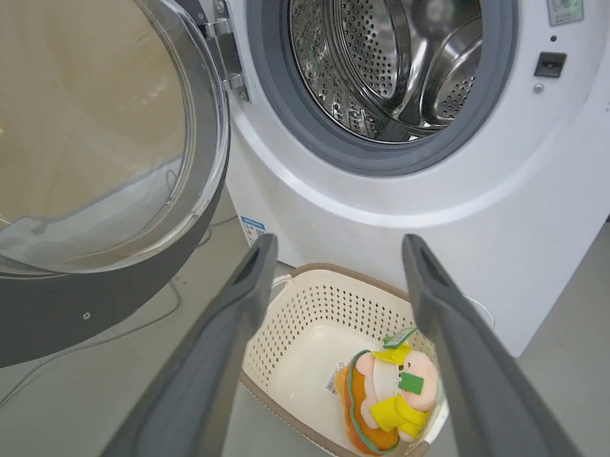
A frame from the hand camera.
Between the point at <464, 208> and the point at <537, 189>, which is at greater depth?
the point at <464, 208>
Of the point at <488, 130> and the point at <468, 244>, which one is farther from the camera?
the point at <468, 244>
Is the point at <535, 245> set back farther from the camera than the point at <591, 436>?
nope
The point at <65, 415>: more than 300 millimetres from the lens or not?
yep
